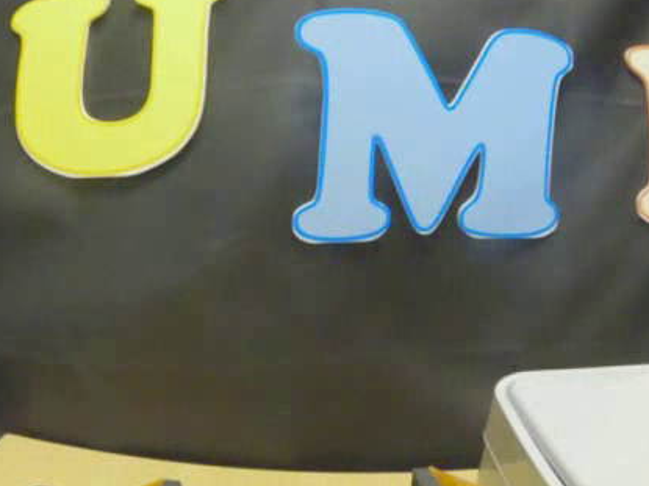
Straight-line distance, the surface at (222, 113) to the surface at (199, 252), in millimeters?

Approximately 199 millimeters.

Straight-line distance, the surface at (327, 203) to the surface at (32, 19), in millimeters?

Approximately 533 millimeters.

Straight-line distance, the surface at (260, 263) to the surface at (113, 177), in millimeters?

Approximately 228 millimeters.

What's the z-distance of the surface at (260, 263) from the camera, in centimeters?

I'd say 60.4 centimeters.

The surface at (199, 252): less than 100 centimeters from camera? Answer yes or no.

Yes.

